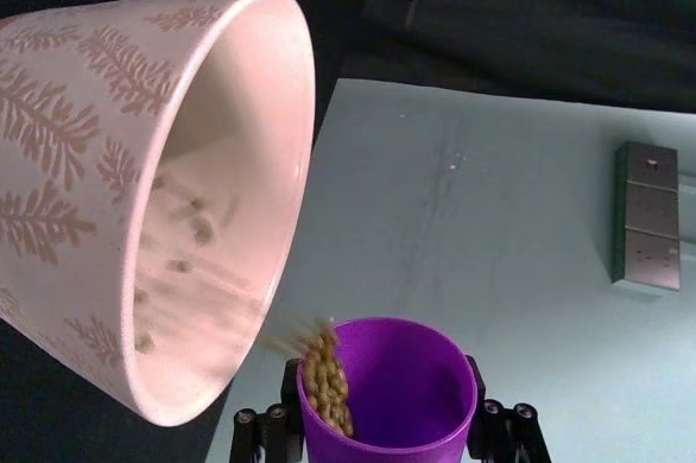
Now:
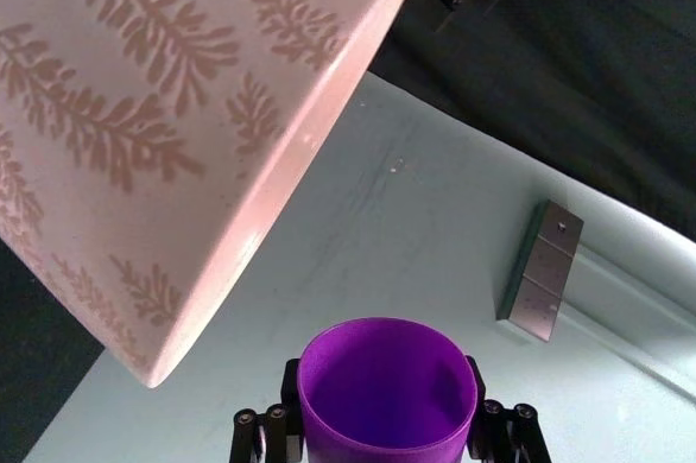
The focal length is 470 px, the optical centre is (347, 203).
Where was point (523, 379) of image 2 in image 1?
[665, 337]
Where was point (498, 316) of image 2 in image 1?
[612, 278]
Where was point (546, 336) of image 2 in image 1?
[676, 284]
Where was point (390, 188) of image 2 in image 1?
[455, 184]
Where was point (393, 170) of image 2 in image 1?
[453, 166]
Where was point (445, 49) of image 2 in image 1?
[464, 33]
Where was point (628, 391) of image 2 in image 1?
out of view
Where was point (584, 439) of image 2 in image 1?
out of view
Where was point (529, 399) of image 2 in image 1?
[680, 357]
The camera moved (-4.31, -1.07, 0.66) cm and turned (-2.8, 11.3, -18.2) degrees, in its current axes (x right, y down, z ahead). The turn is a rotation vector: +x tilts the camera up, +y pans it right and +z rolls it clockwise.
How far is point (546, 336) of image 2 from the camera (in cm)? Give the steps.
Same point in image 1: (676, 284)
Lens distortion: small
Corrected for the turn = (676, 284) rotated by (2.8, -11.3, 18.2) degrees = (520, 328)
Shift in x = 520 − 546 = -26 px
Pixels from centre = 520 − 347 = 173 px
Depth = (focal length × move right − pixels from centre × move ahead) / shift = (470 × (-4.31) − 173 × 0.66) / (-26) = (-2025.7 − 114.18) / (-26) = -2139.88 / (-26) = 82.3 cm
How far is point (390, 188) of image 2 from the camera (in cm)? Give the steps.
Same point in image 1: (455, 184)
Lens distortion: small
Corrected for the turn = (455, 184) rotated by (2.8, -11.3, 18.2) degrees = (366, 182)
Shift in x = 366 − 390 = -24 px
Pixels from centre = 366 − 347 = 19 px
Depth = (focal length × move right − pixels from centre × move ahead) / shift = (470 × (-4.31) − 19 × 0.66) / (-24) = (-2025.7 − 12.54) / (-24) = -2038.24 / (-24) = 84.9 cm
